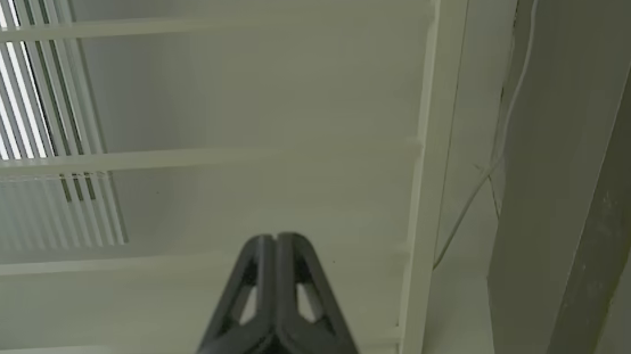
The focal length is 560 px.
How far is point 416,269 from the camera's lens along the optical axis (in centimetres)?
94.8

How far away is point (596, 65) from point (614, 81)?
1.75 inches

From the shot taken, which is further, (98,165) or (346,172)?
(346,172)

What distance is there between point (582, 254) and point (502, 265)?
0.832 ft

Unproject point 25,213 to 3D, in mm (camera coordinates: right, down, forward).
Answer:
(-510, 64, 937)

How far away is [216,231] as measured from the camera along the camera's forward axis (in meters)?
1.11

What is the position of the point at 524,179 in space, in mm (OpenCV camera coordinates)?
(336, 5, 939)

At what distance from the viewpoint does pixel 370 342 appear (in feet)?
3.40

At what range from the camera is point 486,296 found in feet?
3.64

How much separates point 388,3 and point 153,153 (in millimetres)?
386

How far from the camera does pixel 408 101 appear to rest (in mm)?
1051

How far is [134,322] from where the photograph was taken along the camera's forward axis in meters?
1.02

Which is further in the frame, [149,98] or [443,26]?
[149,98]

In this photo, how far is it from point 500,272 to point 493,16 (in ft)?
1.47

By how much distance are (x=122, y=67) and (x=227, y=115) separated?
20.4 cm

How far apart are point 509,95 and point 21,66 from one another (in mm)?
784

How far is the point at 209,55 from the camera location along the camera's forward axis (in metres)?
0.97

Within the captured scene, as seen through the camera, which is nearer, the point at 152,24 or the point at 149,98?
the point at 152,24

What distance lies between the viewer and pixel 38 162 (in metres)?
0.80

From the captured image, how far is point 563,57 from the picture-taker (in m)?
0.81

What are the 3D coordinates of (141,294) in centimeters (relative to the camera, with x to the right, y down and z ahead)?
(-33.3, 22.7, 104.2)
